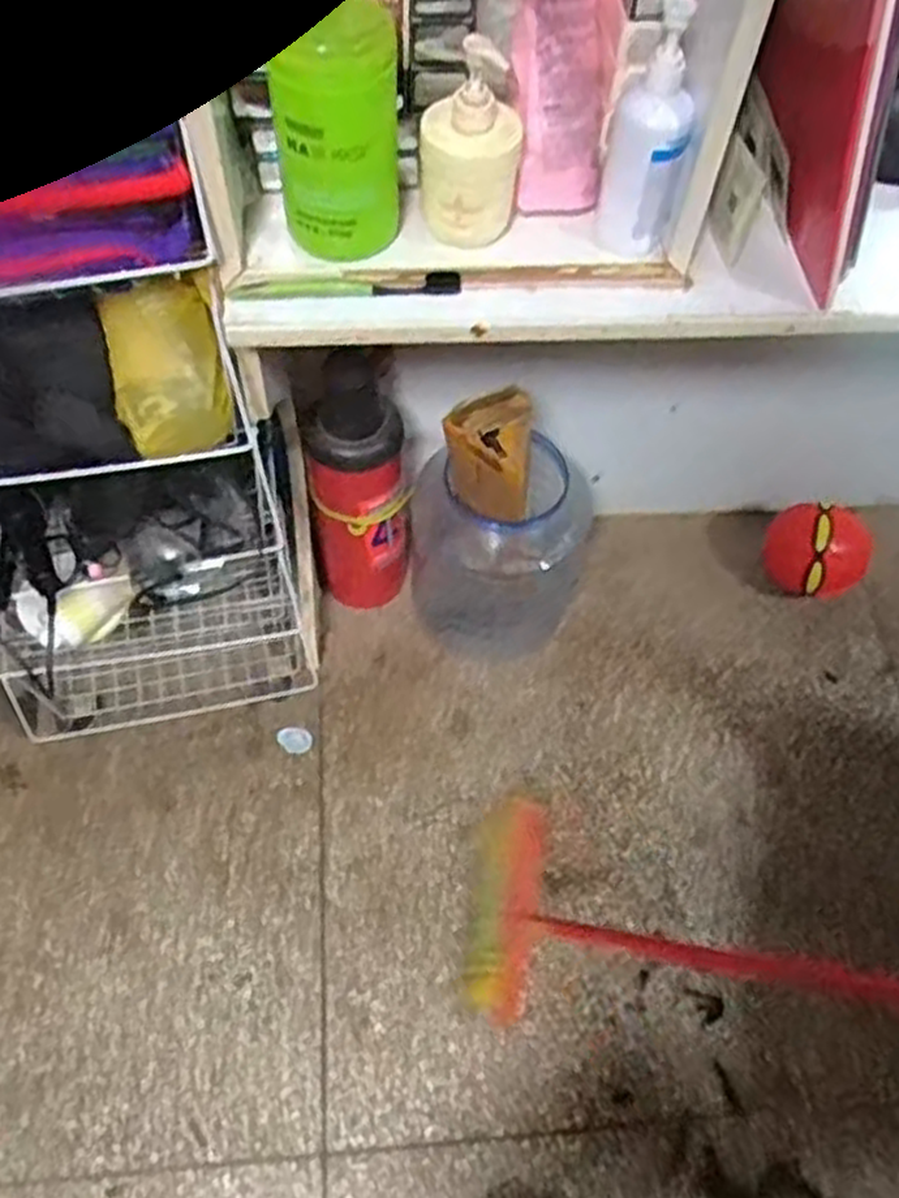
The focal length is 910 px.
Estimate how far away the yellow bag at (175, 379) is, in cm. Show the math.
Edges: (147, 281), (182, 456)
Physical span ≈ 15.8 cm
Span in the image = √((182 − 147)² + (456 − 281)²) = 178 px
Distance = focal length × physical span ÷ span in the image = 910 × 15.8 ÷ 178 = 80.8 cm
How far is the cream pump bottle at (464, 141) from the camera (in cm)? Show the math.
Edges: (470, 33), (470, 249)
Physical span ≈ 16.5 cm
Span in the image = 249 − 33 = 216 px
Distance = focal length × physical span ÷ span in the image = 910 × 16.5 ÷ 216 = 69.5 cm
